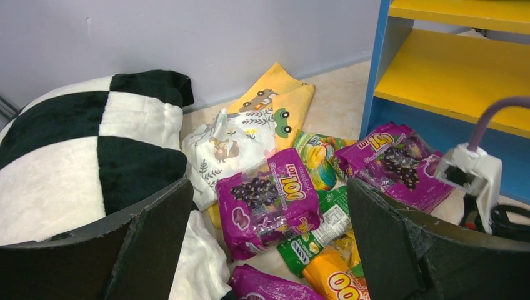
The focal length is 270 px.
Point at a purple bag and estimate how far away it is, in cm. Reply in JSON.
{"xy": [269, 209], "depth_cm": 41.1}
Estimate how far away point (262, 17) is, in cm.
60.9
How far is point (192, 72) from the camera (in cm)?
65.8
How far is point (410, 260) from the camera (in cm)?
8.2
